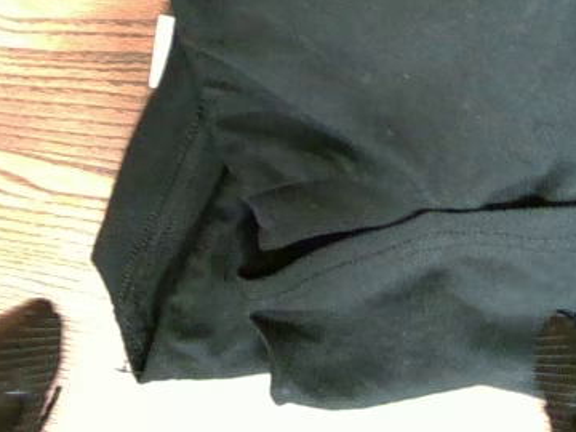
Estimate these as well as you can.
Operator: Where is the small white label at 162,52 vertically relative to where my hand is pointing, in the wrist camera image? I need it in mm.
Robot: up 21
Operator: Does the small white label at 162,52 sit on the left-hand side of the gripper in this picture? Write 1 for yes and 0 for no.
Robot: 1
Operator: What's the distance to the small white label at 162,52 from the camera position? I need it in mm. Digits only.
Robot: 184
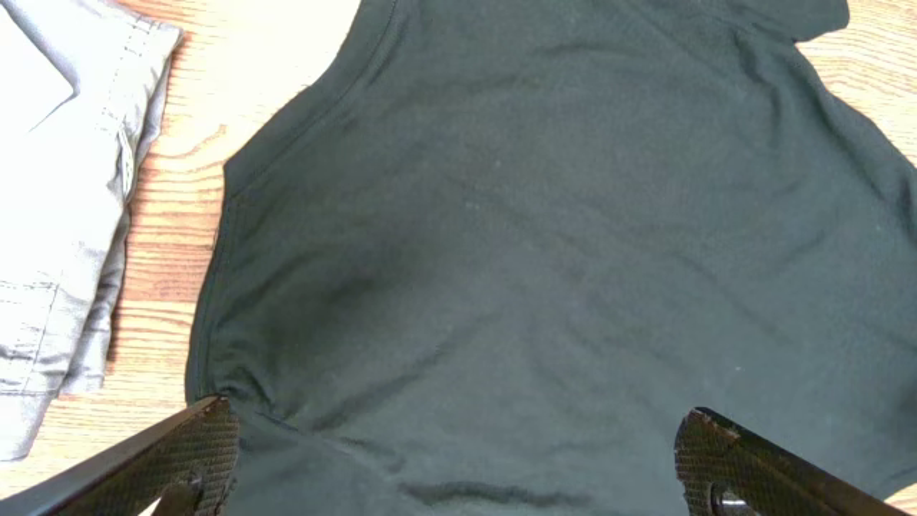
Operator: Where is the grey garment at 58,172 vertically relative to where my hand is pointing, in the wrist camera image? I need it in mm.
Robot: up 7
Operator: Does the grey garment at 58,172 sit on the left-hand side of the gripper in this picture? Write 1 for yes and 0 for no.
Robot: 1
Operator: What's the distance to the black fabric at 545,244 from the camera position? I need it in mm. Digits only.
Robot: 347
